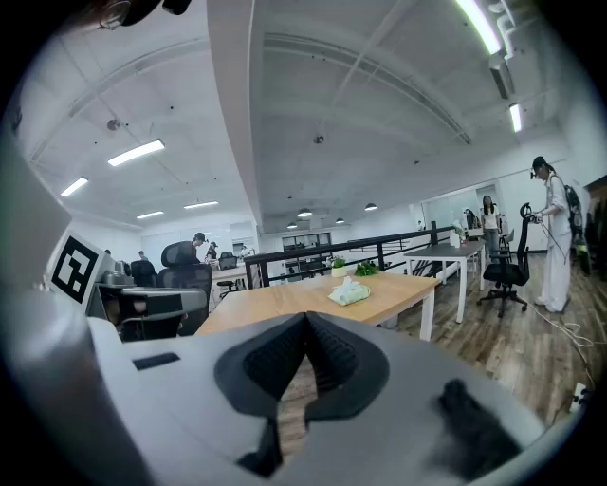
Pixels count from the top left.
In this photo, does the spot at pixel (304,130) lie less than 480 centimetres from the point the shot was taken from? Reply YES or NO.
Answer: YES
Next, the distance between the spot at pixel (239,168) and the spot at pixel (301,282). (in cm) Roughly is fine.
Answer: 166 centimetres
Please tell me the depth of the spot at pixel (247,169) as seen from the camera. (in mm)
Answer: 1763 millimetres
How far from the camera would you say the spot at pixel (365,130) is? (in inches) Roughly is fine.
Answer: 105 inches
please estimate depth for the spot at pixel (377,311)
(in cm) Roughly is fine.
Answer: 49 centimetres
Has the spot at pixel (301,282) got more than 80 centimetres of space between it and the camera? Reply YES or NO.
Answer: YES
